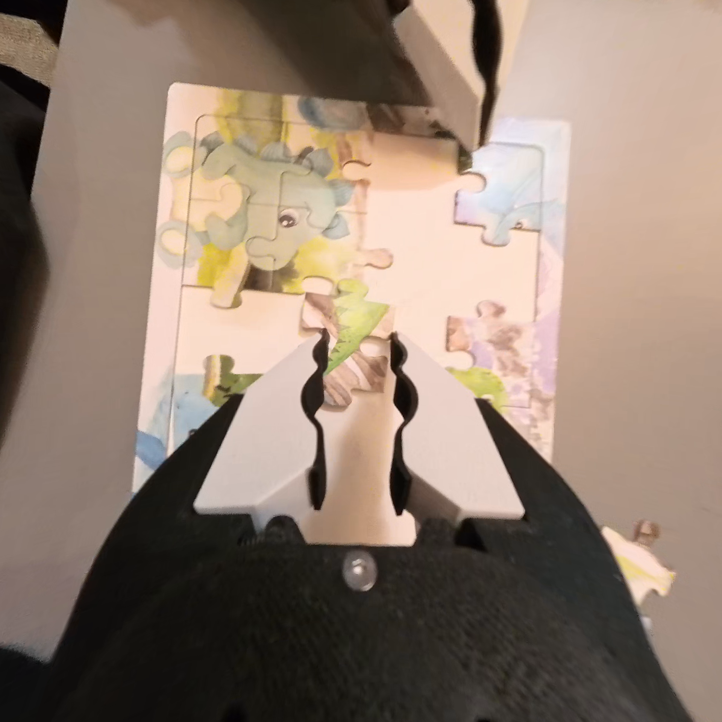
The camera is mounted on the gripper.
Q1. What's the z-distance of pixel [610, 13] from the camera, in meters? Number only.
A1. 0.167

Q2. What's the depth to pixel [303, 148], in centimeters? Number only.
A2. 16.2

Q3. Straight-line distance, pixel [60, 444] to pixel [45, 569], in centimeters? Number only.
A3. 6.3

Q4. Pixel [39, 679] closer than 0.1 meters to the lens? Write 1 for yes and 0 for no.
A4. 0

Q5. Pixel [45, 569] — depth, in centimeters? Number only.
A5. 15.4

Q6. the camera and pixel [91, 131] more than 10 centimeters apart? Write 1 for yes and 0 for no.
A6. 1

